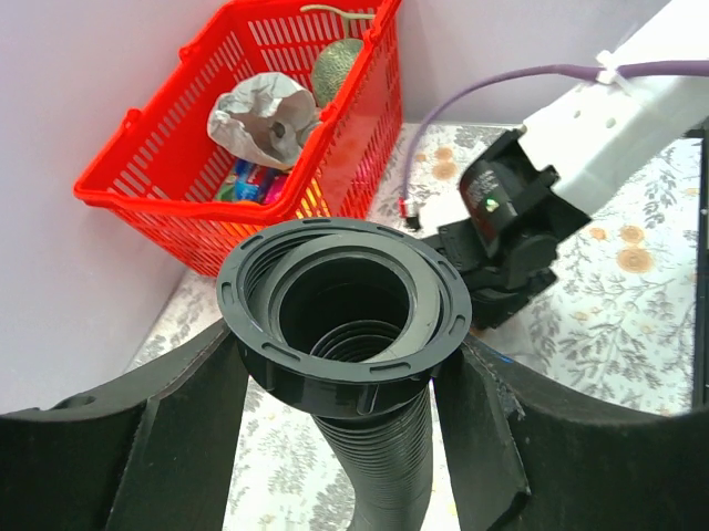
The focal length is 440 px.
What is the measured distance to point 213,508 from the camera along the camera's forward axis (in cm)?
10.5

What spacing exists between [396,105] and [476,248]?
0.466 m

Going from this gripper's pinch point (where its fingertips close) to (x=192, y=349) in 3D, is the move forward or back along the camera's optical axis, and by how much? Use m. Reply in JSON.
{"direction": "back", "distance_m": 0.042}

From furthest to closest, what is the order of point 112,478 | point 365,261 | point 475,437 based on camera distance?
point 365,261, point 475,437, point 112,478

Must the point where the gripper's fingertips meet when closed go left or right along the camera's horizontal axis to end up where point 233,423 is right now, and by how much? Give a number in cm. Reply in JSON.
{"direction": "left", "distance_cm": 3.0}

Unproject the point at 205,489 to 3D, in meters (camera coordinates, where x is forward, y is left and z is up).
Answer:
(0.100, 0.033, -0.051)

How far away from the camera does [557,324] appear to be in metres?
0.524

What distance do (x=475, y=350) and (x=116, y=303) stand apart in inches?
26.34

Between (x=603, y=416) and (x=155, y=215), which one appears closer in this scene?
(x=603, y=416)

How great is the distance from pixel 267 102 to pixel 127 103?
0.201 meters

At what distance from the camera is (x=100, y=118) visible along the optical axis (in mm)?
591

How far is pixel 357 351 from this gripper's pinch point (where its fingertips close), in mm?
13

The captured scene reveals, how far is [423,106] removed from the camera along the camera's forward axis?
2.657 feet

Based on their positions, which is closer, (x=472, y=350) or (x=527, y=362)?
(x=472, y=350)

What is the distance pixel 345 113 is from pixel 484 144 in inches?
11.93

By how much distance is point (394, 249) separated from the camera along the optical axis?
5.47 inches

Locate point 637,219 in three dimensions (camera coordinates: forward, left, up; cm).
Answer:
(57.1, -38.8, 6.6)

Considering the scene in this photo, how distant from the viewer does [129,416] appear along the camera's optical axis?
0.214ft

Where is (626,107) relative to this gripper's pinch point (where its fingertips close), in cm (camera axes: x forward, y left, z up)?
(8.9, -15.7, 10.8)

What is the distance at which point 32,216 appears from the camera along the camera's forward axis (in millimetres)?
536

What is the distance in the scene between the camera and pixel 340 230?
149 mm

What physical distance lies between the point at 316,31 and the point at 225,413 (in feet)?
2.410

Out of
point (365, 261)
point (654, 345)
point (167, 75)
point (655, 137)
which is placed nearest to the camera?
point (365, 261)

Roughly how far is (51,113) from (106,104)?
0.077 m

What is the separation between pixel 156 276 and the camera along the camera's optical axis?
71.3 centimetres

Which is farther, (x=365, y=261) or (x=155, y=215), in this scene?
(x=155, y=215)

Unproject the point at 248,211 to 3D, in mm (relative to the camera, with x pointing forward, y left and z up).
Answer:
(434, 97, 58)
